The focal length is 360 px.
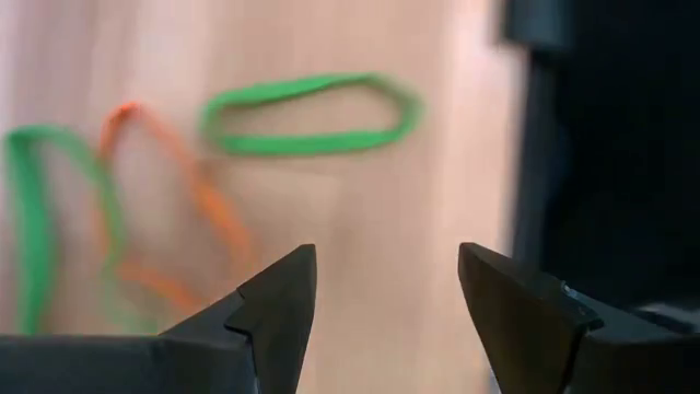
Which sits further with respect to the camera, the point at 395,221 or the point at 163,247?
the point at 395,221

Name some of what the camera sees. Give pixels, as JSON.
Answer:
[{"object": "green band", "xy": [312, 113]}]

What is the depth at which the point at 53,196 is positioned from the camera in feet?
0.32

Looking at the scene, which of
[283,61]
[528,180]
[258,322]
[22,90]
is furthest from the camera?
[528,180]

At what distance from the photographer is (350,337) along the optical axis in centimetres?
13.9

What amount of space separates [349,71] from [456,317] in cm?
11.7

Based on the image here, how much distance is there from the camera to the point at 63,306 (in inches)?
3.89

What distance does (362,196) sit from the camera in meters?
0.14

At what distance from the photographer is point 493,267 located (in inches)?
3.28

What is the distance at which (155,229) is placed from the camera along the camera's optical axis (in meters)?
0.11

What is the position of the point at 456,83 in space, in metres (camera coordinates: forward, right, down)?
(0.155, 0.046, -0.051)

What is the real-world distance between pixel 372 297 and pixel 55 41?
5.10 inches

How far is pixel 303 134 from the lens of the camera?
12.7cm

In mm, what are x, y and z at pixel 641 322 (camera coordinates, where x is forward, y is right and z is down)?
(61, 50, 21)

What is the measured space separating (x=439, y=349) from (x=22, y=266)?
0.496 ft

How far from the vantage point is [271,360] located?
0.07 metres

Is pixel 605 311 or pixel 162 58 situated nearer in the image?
pixel 605 311

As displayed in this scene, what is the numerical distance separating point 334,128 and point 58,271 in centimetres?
9.5
